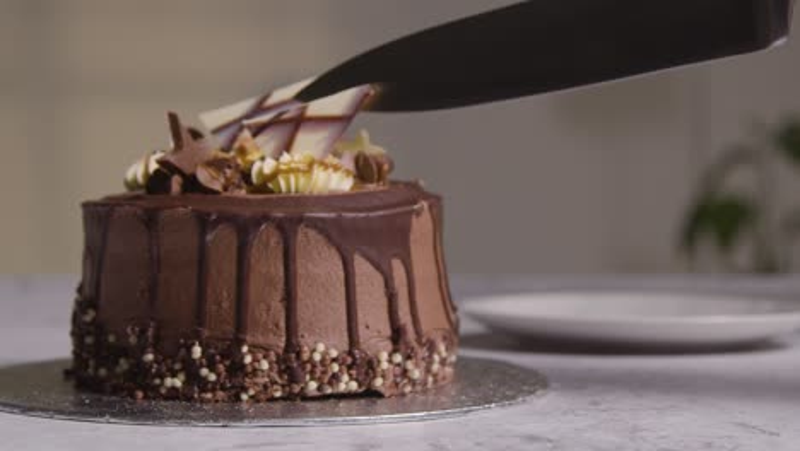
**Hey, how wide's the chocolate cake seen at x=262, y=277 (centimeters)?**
16.5 centimeters

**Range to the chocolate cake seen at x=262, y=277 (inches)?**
43.3 inches

